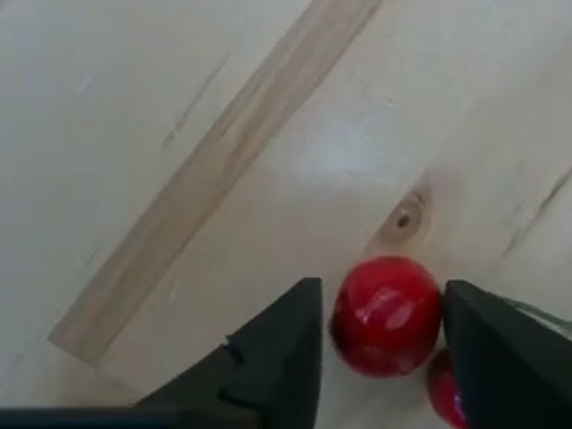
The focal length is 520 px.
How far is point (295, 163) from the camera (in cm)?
12.0
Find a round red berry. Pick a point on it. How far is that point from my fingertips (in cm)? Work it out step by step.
Where the fingertips would meet: at (386, 303), depth ~ 11.0 cm
Round red berry: at (385, 315), depth ~ 10.8 cm
Ahead = object depth - fingertip depth = 10.8 - 11.0 = -0.2 cm
Right of the fingertips ~ 0.0 cm
Down from the fingertips ~ 0.2 cm
Total distance = sqrt(ahead**2 + right**2 + down**2) = sqrt((-0.2)**2 + 0.0**2 + 0.2**2) = 0.3 cm
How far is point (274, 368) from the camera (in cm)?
6.7
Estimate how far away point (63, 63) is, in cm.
10.6
